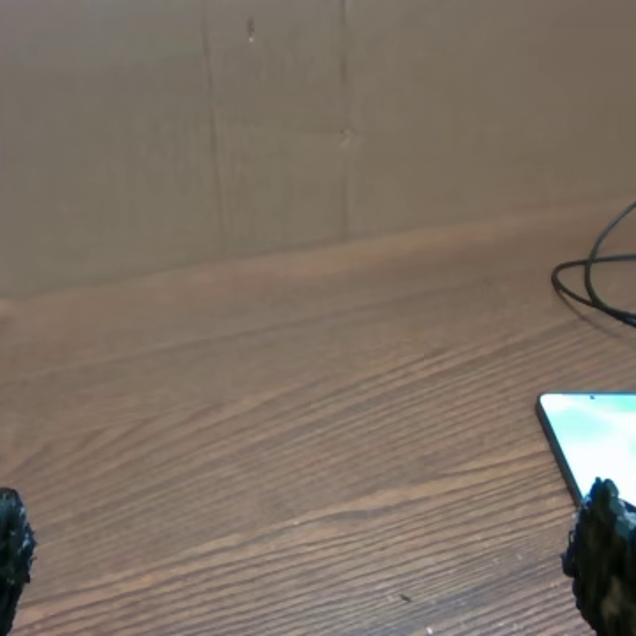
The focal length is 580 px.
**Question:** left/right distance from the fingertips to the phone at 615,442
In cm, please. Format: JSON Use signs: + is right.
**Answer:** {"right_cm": 18.5}

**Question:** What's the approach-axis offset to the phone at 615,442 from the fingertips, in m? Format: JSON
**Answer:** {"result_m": 0.210}

